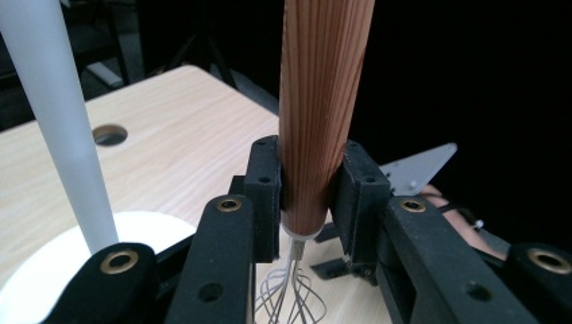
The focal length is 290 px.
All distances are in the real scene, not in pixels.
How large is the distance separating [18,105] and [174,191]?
1.314 metres

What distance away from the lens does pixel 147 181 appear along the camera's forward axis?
39.8 centimetres

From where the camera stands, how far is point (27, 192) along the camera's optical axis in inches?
13.55

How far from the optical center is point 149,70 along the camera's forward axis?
1.532 meters

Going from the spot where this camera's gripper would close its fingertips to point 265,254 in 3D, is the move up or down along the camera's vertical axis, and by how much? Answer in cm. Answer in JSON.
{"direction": "down", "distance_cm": 2.6}

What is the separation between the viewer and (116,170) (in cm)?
39.6

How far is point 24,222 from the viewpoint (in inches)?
12.62

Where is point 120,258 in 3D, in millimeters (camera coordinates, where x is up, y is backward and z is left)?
(-20, -61, 35)

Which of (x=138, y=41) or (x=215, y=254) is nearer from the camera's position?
(x=215, y=254)

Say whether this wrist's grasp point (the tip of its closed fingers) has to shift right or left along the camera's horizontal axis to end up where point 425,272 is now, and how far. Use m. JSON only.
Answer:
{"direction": "right", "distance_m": 0.017}

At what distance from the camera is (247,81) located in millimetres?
1695

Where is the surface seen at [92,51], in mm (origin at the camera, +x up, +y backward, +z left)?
(365, -961, 640)

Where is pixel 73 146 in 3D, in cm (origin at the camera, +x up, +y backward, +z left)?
(0.7, -13.6, 10.0)

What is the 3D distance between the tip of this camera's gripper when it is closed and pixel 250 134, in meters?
0.418

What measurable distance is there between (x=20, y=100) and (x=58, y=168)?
1530 mm

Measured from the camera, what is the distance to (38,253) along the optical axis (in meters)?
0.293

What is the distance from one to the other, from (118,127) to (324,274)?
0.372 metres

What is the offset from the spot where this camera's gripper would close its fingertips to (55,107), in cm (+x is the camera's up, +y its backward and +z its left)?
(2.5, -0.9, 10.5)

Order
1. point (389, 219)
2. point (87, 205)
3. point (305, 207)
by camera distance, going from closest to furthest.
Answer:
point (389, 219), point (305, 207), point (87, 205)

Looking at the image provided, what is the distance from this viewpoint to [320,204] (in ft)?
0.329

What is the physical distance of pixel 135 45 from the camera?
1809mm

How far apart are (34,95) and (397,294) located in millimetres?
148

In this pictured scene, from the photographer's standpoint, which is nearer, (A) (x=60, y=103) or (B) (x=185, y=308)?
(B) (x=185, y=308)

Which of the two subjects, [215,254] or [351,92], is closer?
[215,254]

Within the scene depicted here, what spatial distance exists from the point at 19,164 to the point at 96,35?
0.819 m

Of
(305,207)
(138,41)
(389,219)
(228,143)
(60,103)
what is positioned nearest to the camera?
(389,219)

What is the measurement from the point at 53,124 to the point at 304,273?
1.014 feet
